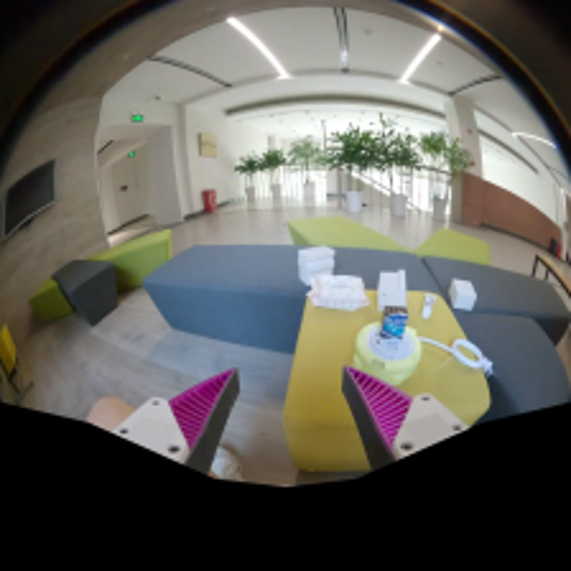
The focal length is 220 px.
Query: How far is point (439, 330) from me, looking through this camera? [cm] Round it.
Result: approximately 44 cm
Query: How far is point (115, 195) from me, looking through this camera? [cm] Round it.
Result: approximately 506 cm
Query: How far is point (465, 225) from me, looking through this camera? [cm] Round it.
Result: approximately 336 cm
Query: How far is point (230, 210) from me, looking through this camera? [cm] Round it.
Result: approximately 512 cm
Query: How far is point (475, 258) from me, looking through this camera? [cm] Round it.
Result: approximately 94 cm
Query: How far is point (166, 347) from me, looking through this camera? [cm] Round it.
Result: approximately 102 cm
